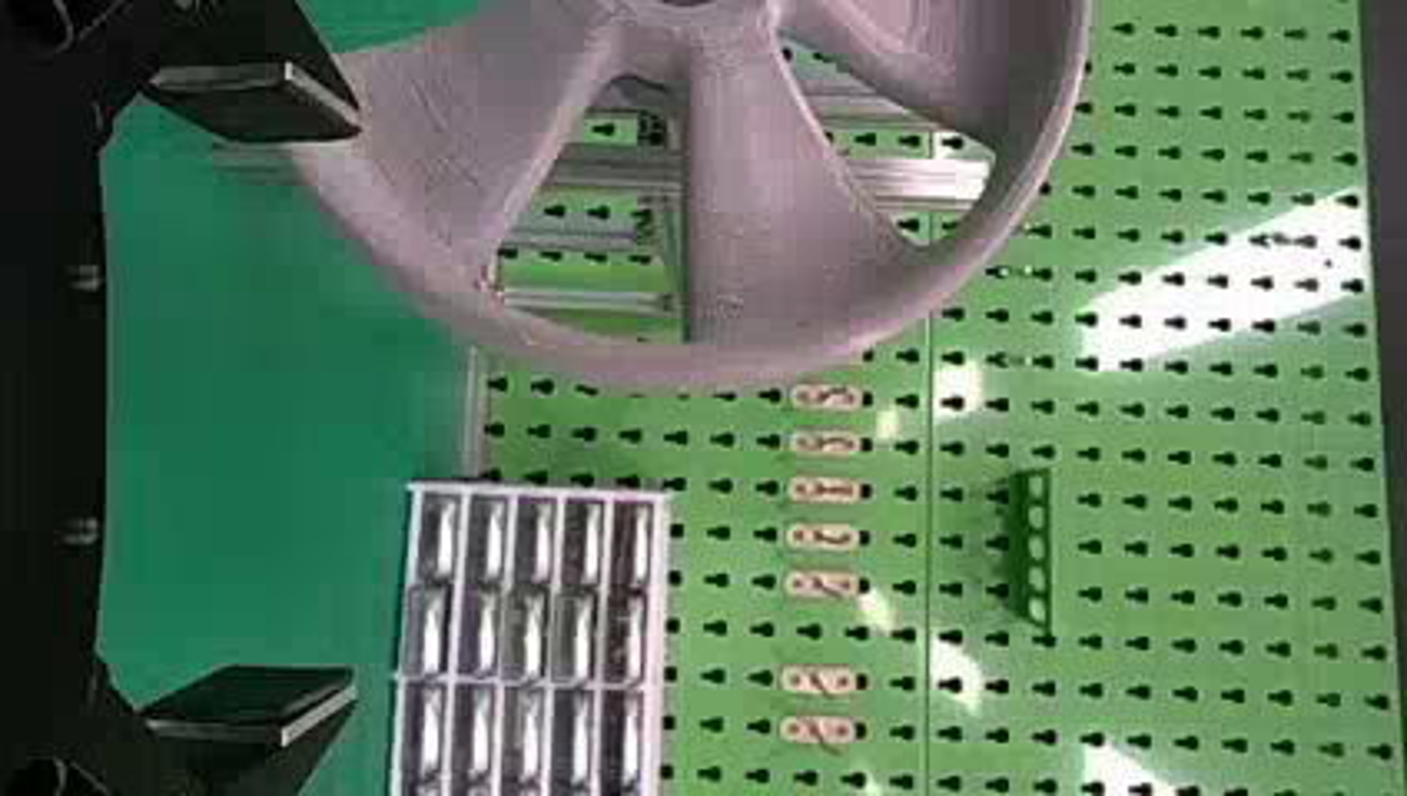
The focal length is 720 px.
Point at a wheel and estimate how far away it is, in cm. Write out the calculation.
Location: (808, 280)
Edges: (316, 194), (1036, 194)
Size in pixels = 1036 − 316 = 720 px
Physical size ≈ 22.5 cm
Distance from the camera = focal length × physical size ÷ size in pixels = 720 × 22.5 ÷ 720 = 22.5 cm
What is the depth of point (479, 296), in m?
0.215
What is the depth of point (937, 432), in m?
0.764
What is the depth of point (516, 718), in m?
0.598
